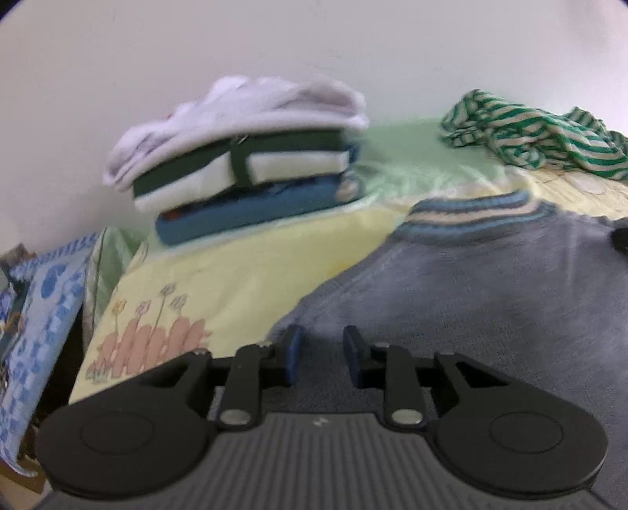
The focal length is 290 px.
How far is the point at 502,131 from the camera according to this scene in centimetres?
30.1

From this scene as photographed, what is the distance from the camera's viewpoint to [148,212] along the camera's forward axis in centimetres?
25.1

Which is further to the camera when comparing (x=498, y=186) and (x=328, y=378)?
(x=498, y=186)

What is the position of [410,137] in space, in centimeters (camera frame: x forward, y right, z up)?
(41.1, 13.6, 19.2)

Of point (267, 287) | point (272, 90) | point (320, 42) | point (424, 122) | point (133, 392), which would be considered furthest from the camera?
point (424, 122)

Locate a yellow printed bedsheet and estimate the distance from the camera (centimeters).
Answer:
(219, 274), 24.4 centimeters

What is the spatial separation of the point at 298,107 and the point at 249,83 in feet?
0.407

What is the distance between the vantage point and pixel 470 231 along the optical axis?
20.4cm

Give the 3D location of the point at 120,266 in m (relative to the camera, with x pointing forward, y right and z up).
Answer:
(0.405, -0.339, -0.009)

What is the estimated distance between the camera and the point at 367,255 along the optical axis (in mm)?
209

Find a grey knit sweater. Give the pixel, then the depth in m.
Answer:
[490, 283], 0.172 m

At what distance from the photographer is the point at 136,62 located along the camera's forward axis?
1.042 feet

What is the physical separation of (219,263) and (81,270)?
291 mm

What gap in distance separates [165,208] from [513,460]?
1.001 ft

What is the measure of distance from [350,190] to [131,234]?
1.373ft

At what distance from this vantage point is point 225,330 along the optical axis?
19.5 cm

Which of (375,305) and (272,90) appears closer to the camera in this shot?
(375,305)

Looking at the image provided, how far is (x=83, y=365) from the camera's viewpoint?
184 millimetres

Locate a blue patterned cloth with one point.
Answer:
(43, 306)

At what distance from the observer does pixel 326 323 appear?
0.552ft
